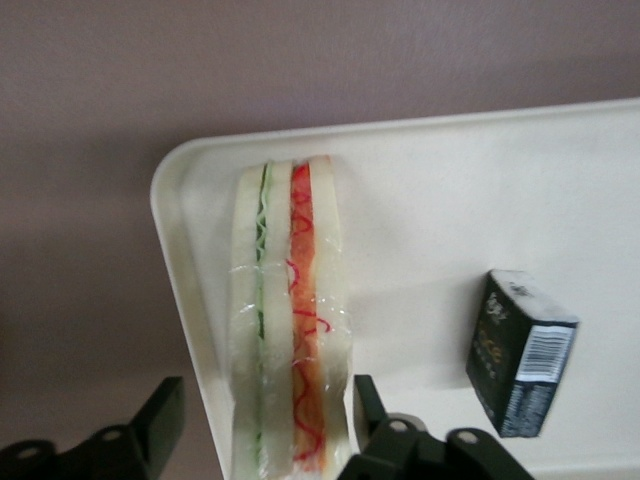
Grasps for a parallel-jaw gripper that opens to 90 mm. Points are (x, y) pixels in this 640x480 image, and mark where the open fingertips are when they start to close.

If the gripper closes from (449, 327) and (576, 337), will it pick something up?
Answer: Yes

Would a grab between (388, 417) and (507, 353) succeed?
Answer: No

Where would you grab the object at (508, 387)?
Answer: [[465, 405], [555, 280]]

